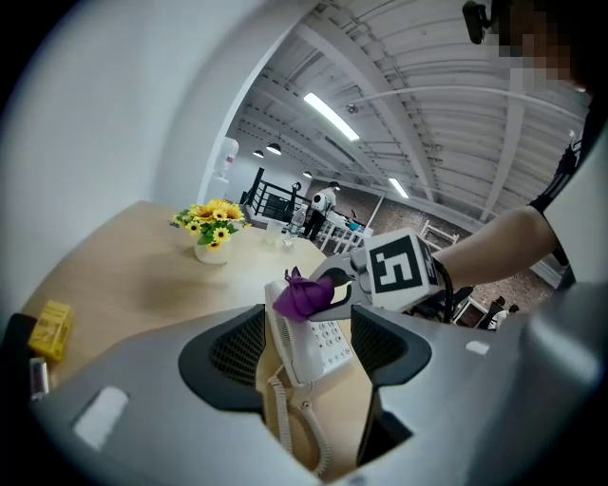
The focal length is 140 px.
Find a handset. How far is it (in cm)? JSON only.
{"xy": [296, 345], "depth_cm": 20.3}
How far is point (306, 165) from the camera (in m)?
5.47
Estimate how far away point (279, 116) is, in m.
3.46
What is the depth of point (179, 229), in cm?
42.4
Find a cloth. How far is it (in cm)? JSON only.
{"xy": [302, 295], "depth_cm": 20.4}
